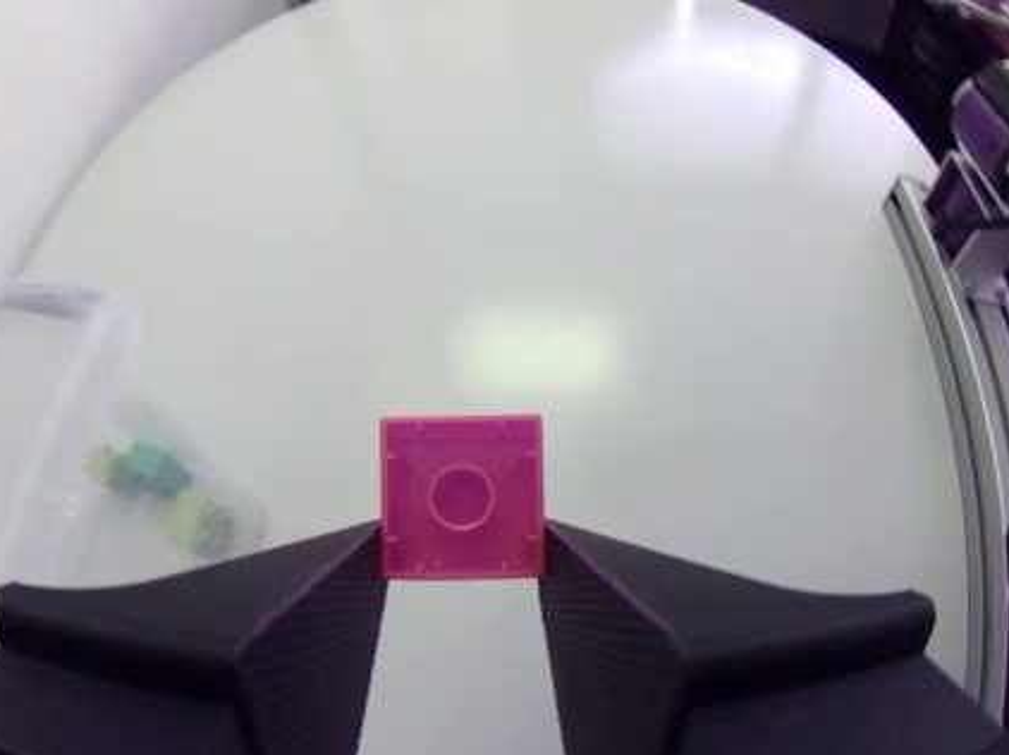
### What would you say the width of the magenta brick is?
1.3 inches.

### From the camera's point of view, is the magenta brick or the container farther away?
The container.

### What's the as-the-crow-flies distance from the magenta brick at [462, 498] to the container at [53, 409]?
5.1 inches.

